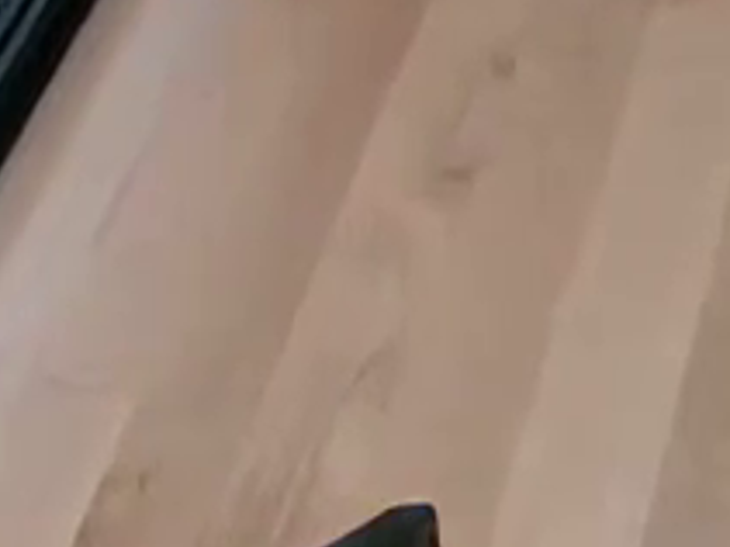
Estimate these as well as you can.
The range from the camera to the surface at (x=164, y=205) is 46.2 cm.
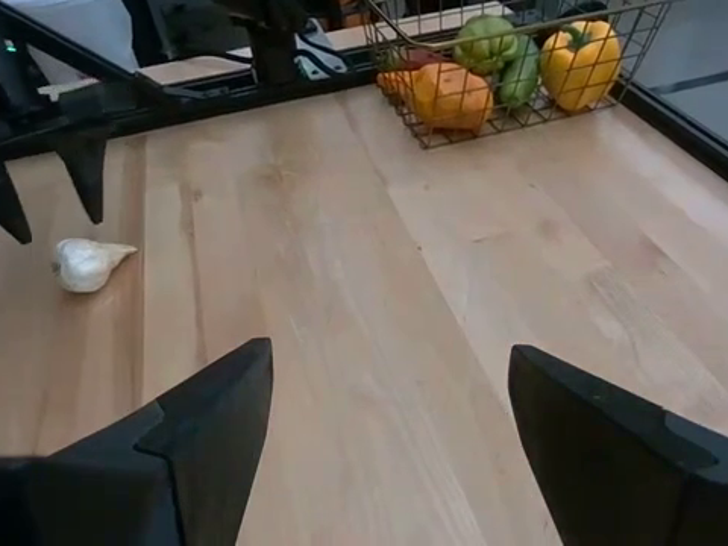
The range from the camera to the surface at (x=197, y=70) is 67.2 cm.
